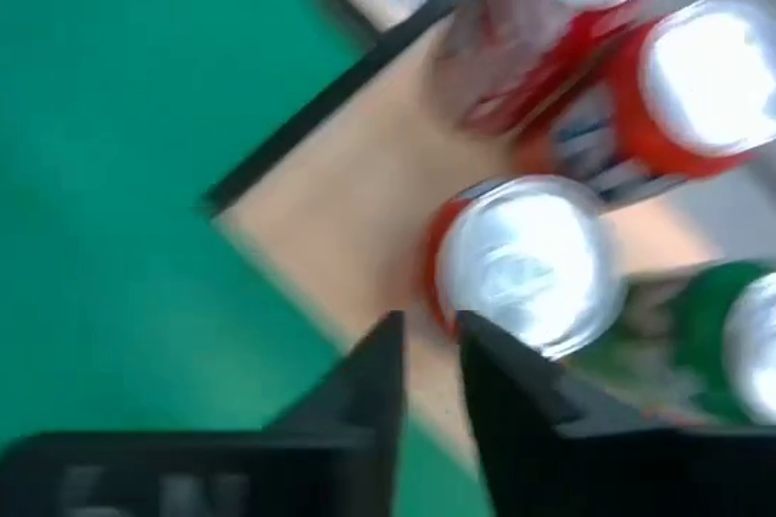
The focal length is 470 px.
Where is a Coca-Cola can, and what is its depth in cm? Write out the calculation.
Location: (691, 95)
Edge pixels: (625, 37), (684, 180)
Apparent size = √((684 - 625)² + (180 - 37)²) = 155 px
Actual size ≈ 5.5 cm
Distance from the camera = focal length · actual size / apparent size = 470 · 5.5 / 155 = 16.7 cm
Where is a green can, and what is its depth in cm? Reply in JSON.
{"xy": [730, 346], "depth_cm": 15.0}
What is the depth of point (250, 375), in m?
0.38
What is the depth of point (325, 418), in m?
0.06
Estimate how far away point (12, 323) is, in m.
0.36
